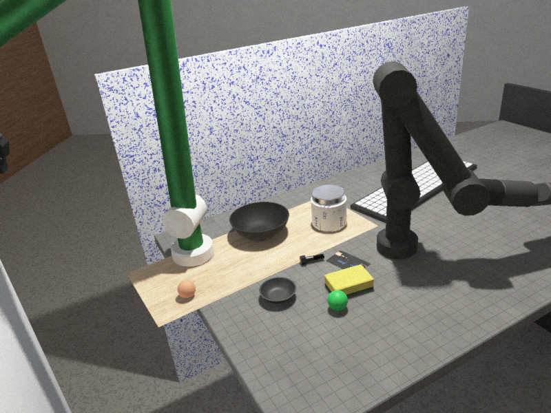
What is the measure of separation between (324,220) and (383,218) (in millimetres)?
156

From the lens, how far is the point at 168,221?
1.023 m

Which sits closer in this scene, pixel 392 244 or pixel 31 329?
pixel 392 244

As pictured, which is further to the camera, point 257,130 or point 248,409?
point 248,409

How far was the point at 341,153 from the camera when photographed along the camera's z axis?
1713mm

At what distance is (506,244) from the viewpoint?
1.042 m

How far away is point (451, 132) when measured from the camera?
77.30 inches

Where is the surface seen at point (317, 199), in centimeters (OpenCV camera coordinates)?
(10.4, -1.8, 111.4)

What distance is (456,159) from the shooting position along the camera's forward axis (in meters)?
0.879

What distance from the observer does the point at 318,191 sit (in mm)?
1146

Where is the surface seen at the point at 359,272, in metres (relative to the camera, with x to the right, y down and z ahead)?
(0.176, 0.138, 0.954)

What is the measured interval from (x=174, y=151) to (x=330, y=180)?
599 millimetres

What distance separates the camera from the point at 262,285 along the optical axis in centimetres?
95.5

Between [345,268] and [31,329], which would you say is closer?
[345,268]

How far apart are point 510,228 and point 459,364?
451 millimetres

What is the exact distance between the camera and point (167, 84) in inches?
34.50

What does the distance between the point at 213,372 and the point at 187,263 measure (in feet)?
2.975
